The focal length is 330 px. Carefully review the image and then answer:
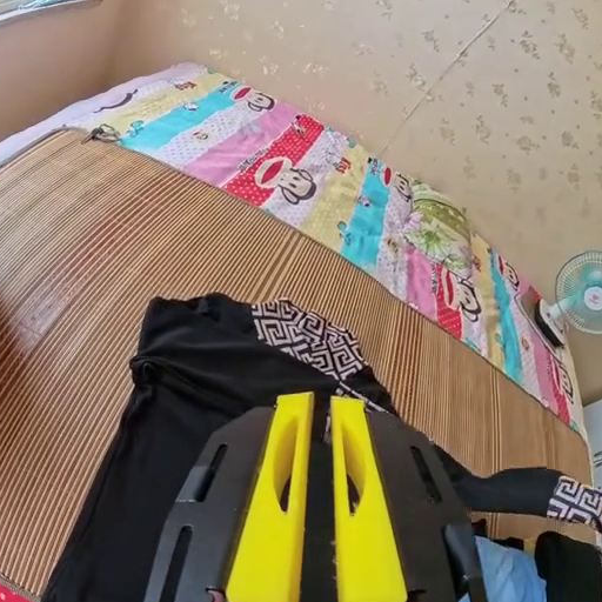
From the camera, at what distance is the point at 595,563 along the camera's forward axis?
1.346 ft

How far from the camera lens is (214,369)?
48.2 centimetres

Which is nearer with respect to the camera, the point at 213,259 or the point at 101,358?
the point at 101,358

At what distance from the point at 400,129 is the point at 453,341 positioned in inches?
36.59

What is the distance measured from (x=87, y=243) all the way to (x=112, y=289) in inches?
4.84

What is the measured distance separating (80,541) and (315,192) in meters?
0.964

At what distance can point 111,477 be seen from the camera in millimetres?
337

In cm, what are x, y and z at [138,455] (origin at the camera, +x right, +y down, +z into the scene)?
(-21.8, 18.6, 37.0)

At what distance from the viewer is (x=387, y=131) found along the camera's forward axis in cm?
130.6

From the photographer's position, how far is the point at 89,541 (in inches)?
10.89

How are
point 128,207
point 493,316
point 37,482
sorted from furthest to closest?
point 493,316
point 128,207
point 37,482

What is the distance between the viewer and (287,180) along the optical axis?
3.130 ft

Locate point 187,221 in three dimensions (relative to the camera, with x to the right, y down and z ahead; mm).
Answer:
(-234, -174, 685)

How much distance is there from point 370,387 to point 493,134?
3.934 ft

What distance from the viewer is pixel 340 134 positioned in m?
1.354

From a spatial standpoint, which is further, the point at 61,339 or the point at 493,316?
the point at 493,316

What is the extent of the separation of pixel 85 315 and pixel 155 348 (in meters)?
0.141

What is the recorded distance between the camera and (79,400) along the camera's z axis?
38.6cm

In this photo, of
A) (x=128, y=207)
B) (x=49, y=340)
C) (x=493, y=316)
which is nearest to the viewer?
(x=49, y=340)

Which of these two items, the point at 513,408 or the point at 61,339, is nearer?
the point at 61,339

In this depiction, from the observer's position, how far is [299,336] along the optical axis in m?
0.593

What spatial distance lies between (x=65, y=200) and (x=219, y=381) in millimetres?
517

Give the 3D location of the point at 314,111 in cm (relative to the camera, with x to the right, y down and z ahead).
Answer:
(4.2, -81.3, 133.8)
